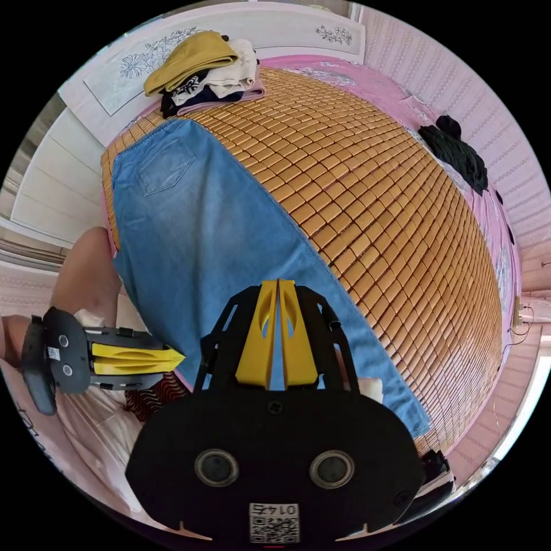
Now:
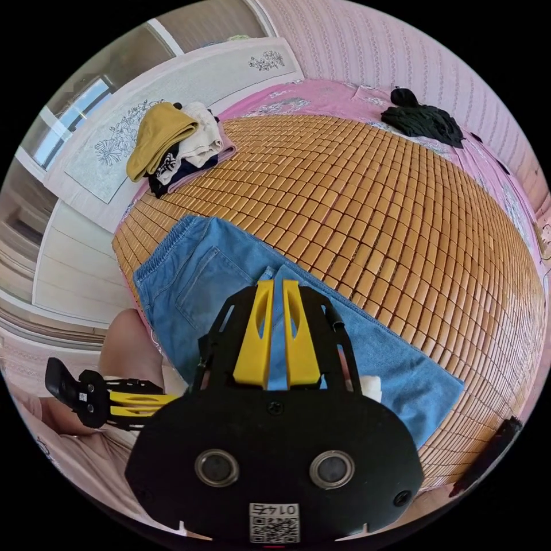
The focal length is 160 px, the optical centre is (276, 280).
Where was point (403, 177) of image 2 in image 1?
[415, 186]
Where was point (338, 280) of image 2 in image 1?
[320, 248]
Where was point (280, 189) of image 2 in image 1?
[294, 143]
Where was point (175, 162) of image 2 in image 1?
[198, 86]
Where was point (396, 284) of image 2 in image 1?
[372, 273]
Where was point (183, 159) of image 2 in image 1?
[207, 86]
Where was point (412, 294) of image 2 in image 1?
[383, 289]
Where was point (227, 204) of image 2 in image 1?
[234, 140]
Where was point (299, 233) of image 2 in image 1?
[298, 190]
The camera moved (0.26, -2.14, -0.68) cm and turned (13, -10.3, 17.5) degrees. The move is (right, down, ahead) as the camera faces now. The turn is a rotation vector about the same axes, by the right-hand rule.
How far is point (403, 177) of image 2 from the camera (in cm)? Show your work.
Same point in image 1: (415, 186)
Lens distortion: too large to triangulate
Depth ≈ 24.8 cm
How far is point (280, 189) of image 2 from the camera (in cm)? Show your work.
Same point in image 1: (294, 143)
Lens distortion: too large to triangulate
Depth ≈ 30.5 cm
